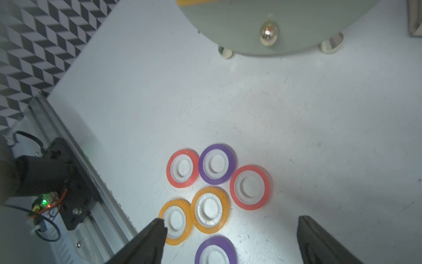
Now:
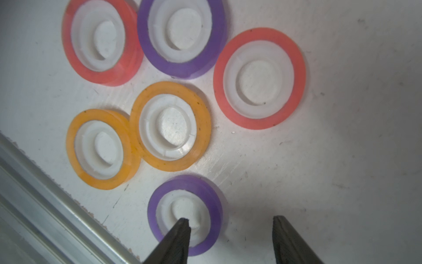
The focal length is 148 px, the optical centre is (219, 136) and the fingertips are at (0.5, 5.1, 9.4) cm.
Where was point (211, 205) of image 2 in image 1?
[230, 256]
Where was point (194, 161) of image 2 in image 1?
[221, 227]
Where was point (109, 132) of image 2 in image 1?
[180, 211]
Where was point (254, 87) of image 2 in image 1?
[248, 188]
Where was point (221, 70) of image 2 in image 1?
[233, 181]
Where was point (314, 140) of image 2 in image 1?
[281, 215]
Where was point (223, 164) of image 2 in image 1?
[235, 229]
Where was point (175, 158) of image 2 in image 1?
[211, 226]
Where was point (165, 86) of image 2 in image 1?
[208, 189]
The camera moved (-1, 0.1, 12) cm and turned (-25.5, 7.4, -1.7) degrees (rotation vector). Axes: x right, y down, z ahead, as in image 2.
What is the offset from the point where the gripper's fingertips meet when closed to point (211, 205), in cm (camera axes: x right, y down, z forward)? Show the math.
In image 1: (230, 256)
Lens distortion: small, but non-square pixels can throw off triangulation
Depth ≈ 9.7 cm
Right of the camera ≈ -0.5 cm
Down from the camera ≈ 4.2 cm
From the fingertips = (right, down, depth) - fingertips = (-0.5, 4.2, 9.7) - (0.5, 5.1, 9.4) = (-1.0, -0.9, 0.3) cm
Between the fingers? maybe
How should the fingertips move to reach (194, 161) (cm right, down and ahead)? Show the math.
In image 1: (221, 227)
Lens distortion: small
With the camera's turn undone = (221, 227) rotated by (25.5, -7.4, 1.7) degrees = (201, 152)
Parallax in y = 152 - 161 = -9 px, too small to triangulate
Depth ≈ 9.6 cm
Right of the camera = (x - centre x) · depth / focal length = (194 - 219) · 9.6 / 148 = -1.6 cm
Down from the camera = (y - centre y) · depth / focal length = (161 - 136) · 9.6 / 148 = 1.6 cm
From the fingertips = (right, down, depth) - fingertips = (-1.6, 1.6, 9.6) - (0.5, 5.1, 9.4) = (-2.1, -3.5, 0.2) cm
Between the fingers? no
